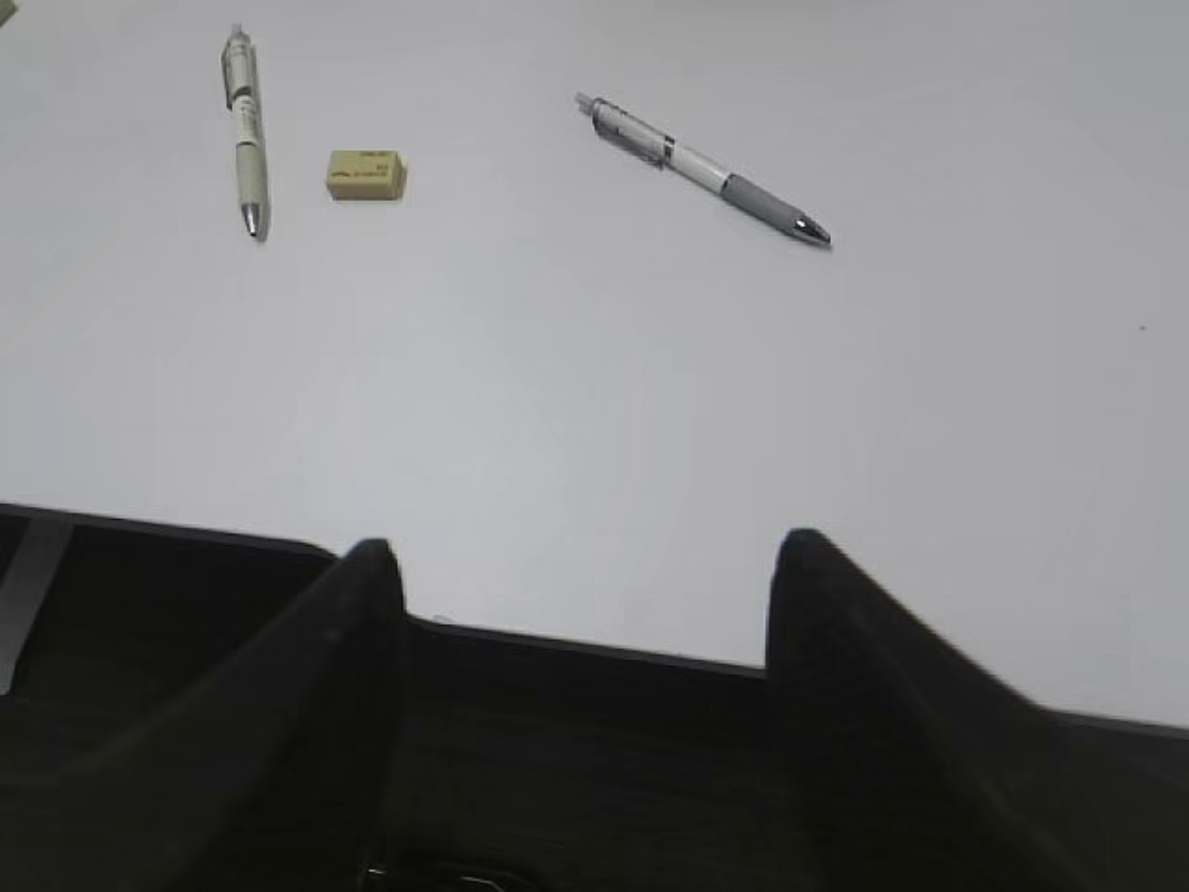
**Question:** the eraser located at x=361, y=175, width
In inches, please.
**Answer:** 0.9 inches

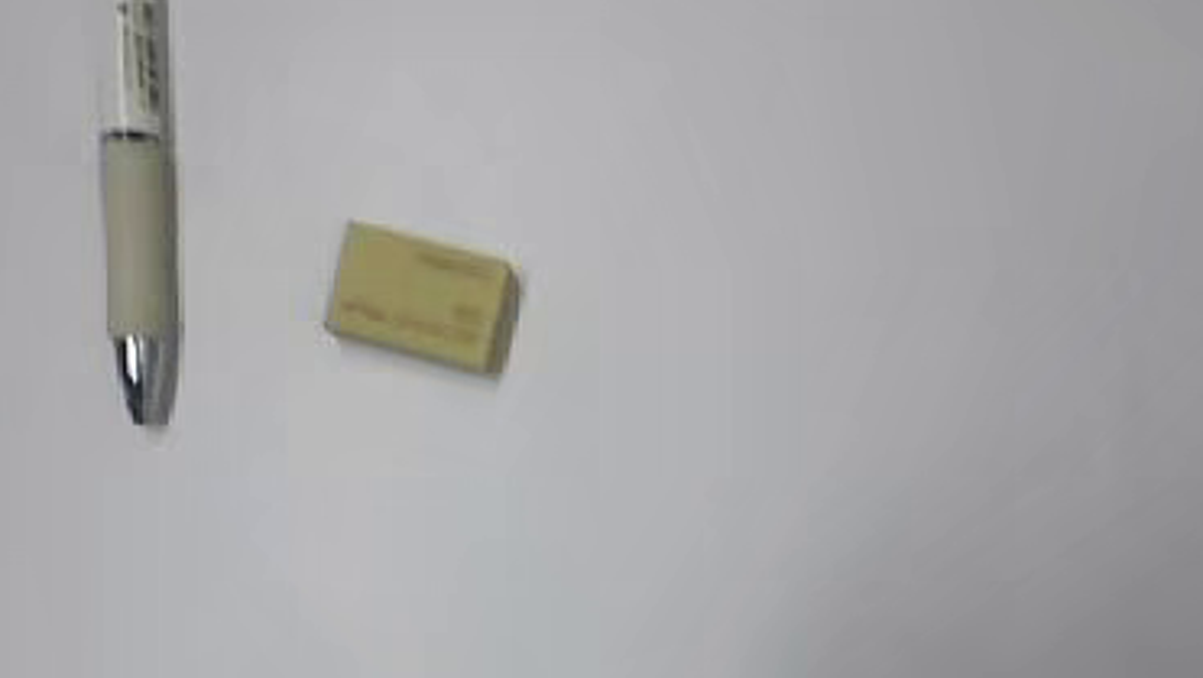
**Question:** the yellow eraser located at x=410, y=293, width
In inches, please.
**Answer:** 0.8 inches

